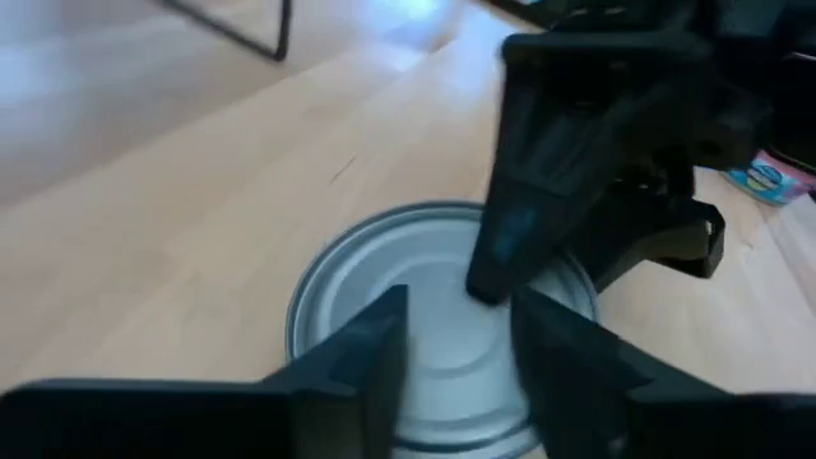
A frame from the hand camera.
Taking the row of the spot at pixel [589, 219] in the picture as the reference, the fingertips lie below it.
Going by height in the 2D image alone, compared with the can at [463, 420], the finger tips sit higher.
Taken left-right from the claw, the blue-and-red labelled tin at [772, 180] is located 0.32 meters right.
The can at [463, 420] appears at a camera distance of 0.09 meters.
